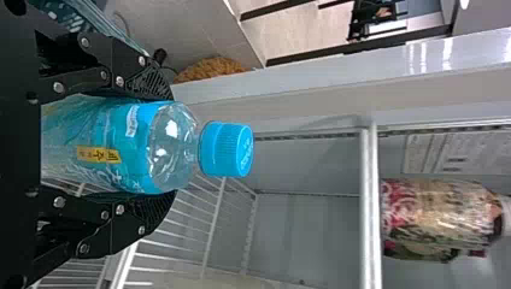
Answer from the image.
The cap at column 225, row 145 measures 0.032 metres across.
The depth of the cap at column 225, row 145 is 0.147 metres.
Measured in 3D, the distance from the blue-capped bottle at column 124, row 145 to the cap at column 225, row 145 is 0.053 metres.
